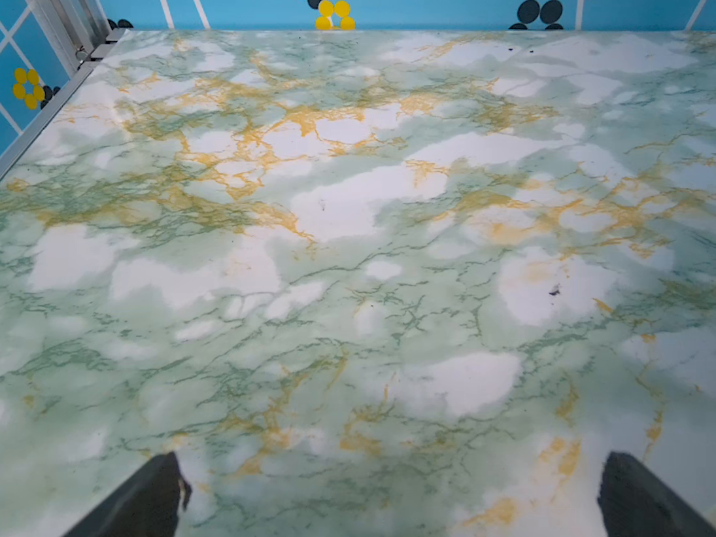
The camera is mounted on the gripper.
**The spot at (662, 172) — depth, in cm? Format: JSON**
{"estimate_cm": 25.6}

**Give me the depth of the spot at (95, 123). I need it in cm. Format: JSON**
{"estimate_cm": 30.7}

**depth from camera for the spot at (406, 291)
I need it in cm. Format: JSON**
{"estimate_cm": 21.4}

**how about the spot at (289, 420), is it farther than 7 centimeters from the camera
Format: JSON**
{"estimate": true}

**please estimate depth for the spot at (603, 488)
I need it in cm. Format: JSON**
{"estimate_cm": 9.7}

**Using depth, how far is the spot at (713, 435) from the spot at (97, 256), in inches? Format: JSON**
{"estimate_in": 11.4}

